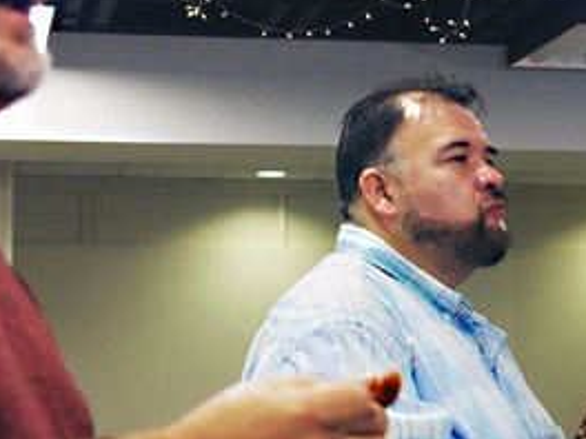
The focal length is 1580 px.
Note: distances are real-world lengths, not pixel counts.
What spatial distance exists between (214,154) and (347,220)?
490 centimetres

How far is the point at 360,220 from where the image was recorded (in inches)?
93.8

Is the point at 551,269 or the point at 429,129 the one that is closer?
the point at 429,129

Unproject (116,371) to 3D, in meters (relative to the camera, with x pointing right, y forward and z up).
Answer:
(-1.13, 10.12, -0.97)

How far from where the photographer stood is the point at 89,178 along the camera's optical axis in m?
10.1

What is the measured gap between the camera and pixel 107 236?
10200 millimetres

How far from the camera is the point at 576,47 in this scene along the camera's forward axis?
662cm

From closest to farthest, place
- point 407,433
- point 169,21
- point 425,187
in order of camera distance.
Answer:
point 407,433, point 425,187, point 169,21

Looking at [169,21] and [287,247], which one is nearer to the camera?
[169,21]

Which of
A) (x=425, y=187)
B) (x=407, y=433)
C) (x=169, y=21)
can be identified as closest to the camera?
(x=407, y=433)

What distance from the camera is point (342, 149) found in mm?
2471

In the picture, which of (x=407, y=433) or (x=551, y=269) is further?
(x=551, y=269)

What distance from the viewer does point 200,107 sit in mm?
7052

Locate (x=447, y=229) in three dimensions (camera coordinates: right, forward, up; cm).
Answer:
(22, 231, -1)

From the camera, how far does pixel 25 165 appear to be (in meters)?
9.28

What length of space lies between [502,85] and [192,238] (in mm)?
3506

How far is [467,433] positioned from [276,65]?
5.18 metres

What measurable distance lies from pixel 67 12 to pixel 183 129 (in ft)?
2.49

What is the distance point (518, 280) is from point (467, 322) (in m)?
8.57

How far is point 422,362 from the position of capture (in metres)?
2.09

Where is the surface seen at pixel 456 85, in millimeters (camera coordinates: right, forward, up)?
(257, 2503, 212)

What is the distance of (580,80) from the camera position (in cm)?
740

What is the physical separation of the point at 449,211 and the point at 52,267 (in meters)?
7.99
